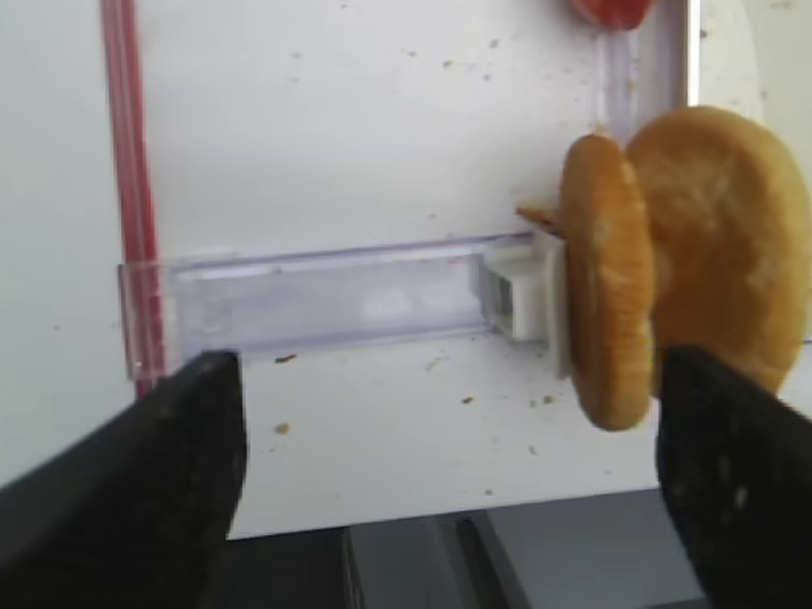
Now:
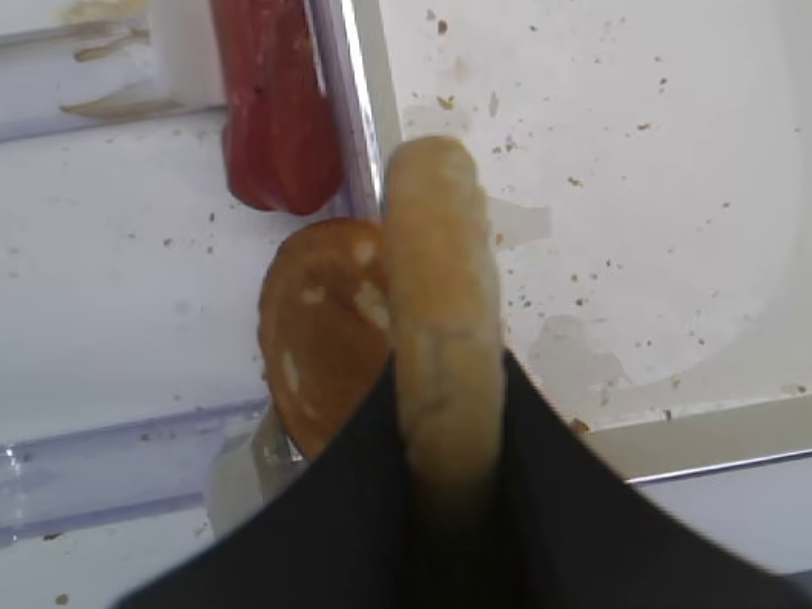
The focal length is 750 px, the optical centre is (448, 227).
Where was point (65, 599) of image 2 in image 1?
[285, 428]
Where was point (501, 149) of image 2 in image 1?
[778, 6]
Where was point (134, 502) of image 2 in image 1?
[376, 328]
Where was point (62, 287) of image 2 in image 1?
[337, 96]
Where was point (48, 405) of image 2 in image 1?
[305, 218]
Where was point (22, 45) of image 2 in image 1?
out of view
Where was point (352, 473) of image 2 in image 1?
on the gripper
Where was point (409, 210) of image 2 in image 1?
moved
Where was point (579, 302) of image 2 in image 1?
out of view
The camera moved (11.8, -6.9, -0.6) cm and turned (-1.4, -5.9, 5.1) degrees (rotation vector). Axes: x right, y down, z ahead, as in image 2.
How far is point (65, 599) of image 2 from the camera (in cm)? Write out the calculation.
Same point in image 1: (285, 428)
Lens distortion: small
With the camera's turn undone = (285, 428) rotated by (1.4, 5.9, -5.1) degrees = (382, 416)
Shift in x = 382 - 65 = 317 px
Pixels from centre = 382 - 448 = -66 px
Depth = (focal length * move right - pixels from centre * move ahead) / shift = (750 * 11.8 - (-66) * (-0.6)) / 317 = (8850 - 39.6) / 317 = 8810.4 / 317 = 27.8 cm
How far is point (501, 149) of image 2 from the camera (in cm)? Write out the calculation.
Same point in image 1: (778, 6)
Lens distortion: small
With the camera's turn undone = (778, 6) rotated by (1.4, 5.9, -5.1) degrees = (854, -60)
Shift in x = 854 - 501 = 353 px
Pixels from centre = 854 - 448 = 406 px
Depth = (focal length * move right - pixels from centre * move ahead) / shift = (750 * 11.8 - 406 * (-0.6)) / 353 = (8850 - (-243.6)) / 353 = 9093.6 / 353 = 25.8 cm
